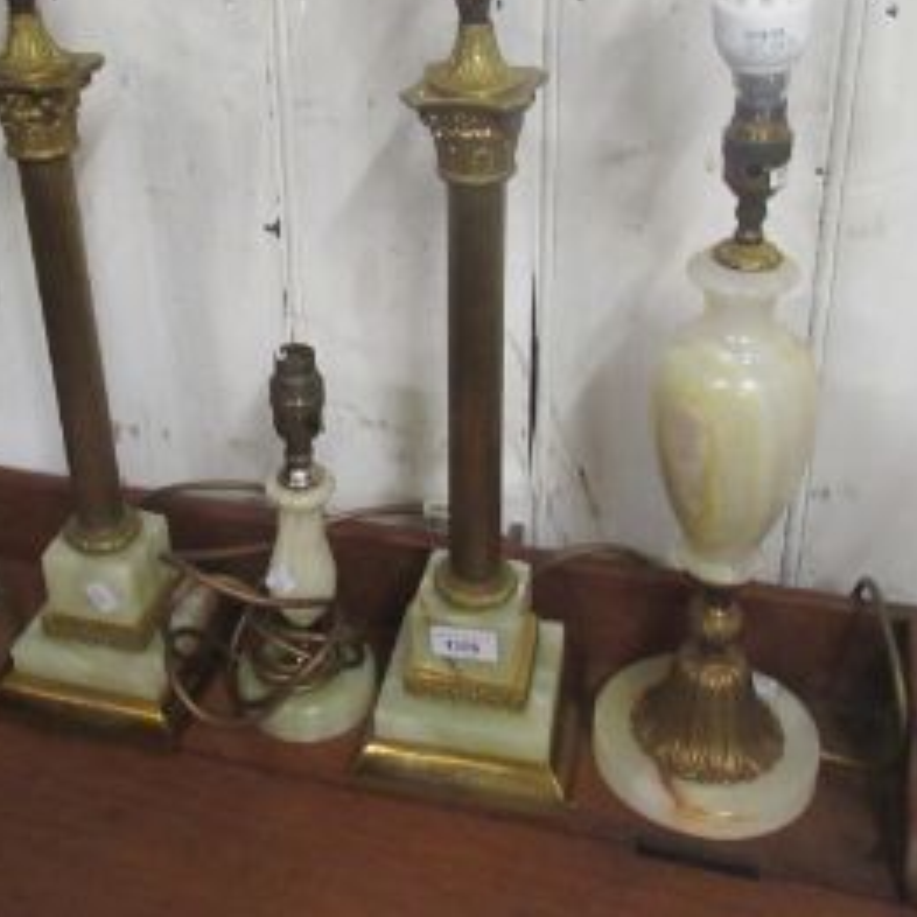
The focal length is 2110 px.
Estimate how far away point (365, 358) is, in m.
1.165
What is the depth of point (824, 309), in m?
1.076
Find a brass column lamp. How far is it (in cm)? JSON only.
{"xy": [474, 124], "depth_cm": 97.2}
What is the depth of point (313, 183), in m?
1.133
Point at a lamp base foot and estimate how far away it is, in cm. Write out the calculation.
Location: (470, 719)
Edge pixels: (372, 726), (558, 712)
Apparent size = sqrt((558 - 372)^2 + (726 - 712)^2) = 187 px
Actual size ≈ 9.4 cm
Depth = focal length * actual size / apparent size = 2110 * 9.4 / 187 = 106.1 cm
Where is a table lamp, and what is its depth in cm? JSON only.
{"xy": [40, 138], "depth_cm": 104.4}
